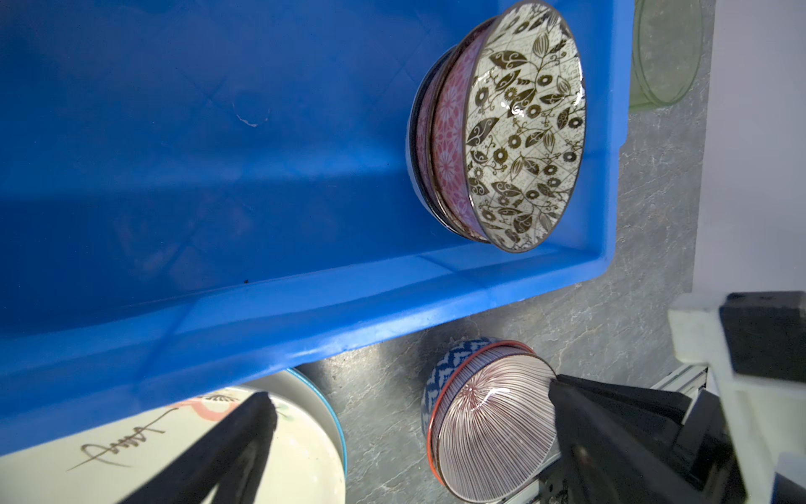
The blue bowl at [440, 374] sits 14 centimetres from the gripper's fingertips.
